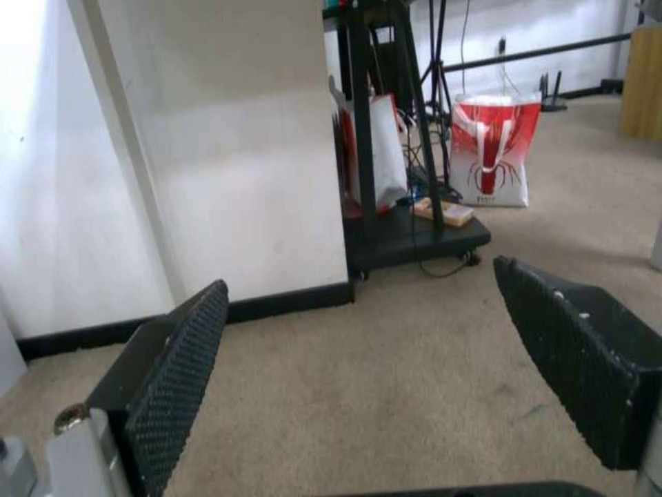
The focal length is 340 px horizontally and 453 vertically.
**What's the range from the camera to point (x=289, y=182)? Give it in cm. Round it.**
83

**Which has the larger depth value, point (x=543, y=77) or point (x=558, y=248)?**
point (x=543, y=77)

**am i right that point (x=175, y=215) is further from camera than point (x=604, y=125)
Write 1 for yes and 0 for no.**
0

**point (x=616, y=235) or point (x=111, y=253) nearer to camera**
point (x=111, y=253)

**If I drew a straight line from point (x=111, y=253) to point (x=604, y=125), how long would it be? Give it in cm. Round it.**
263

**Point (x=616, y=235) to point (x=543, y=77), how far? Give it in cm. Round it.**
219

